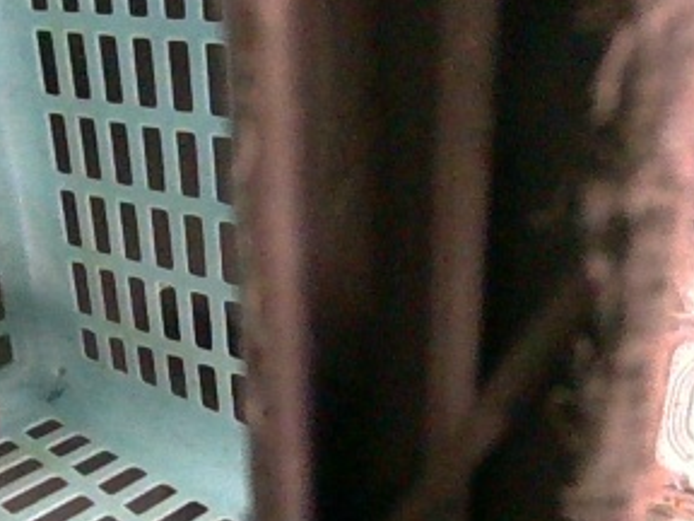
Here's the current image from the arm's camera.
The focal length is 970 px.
Depth to the point at [124, 254], please. I need it in metres. Number only.
0.319
What is the distance between the camera and the point at [107, 495], in metres? Number only.
0.313
How much is the distance from the point at [54, 408] to the point at [112, 466], in metres? Number only.
0.039
